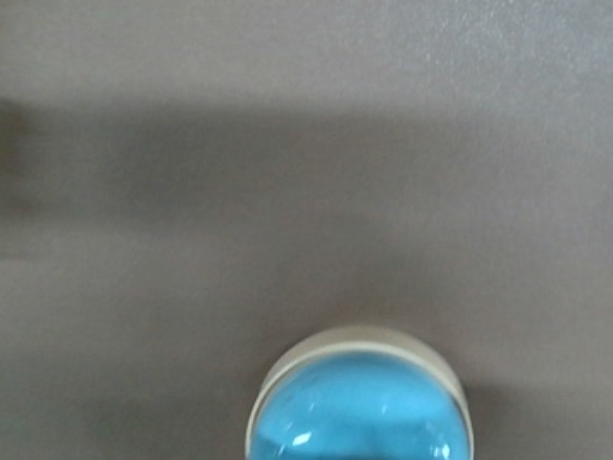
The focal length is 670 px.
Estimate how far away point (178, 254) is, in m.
0.184
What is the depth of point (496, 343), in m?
0.190
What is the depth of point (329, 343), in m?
0.183
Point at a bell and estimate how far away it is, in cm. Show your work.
Pixel: (359, 447)
Edges: (245, 450), (472, 450)
Size in the image = 472 - 245 = 227 px
Actual size ≈ 5.9 cm
Depth = focal length · actual size / size in the image = 670 · 5.9 / 227 = 17.4 cm
